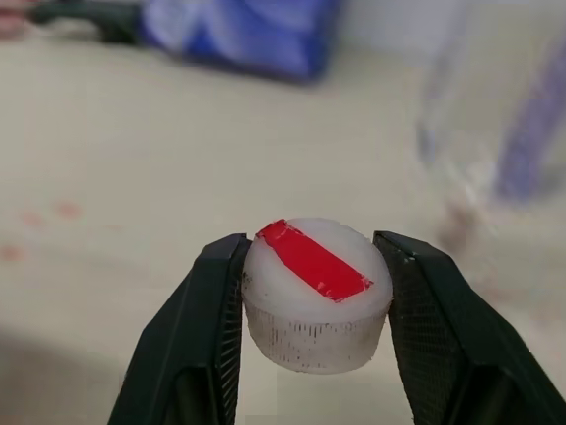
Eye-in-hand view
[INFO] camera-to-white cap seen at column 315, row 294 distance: 79 millimeters.
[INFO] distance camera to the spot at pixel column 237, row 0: 491 millimeters.
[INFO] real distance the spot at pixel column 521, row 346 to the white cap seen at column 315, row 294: 36 millimeters.
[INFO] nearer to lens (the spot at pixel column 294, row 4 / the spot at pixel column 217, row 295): The spot at pixel column 217, row 295.
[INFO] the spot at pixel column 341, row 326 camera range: 77 millimeters.
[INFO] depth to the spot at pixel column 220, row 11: 500 millimeters.
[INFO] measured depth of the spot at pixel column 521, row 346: 63 millimeters.
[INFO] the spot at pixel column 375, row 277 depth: 83 millimeters.
